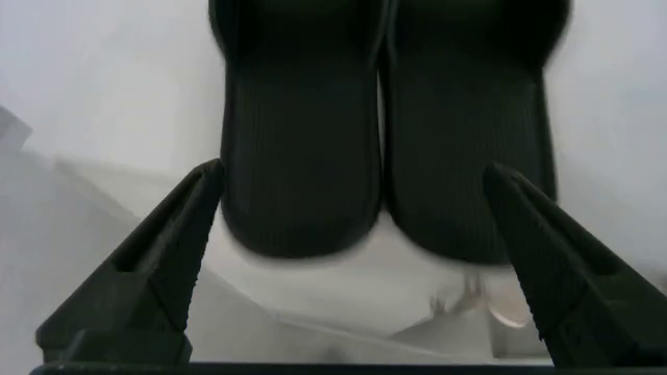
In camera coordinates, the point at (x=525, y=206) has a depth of 4.0 in.
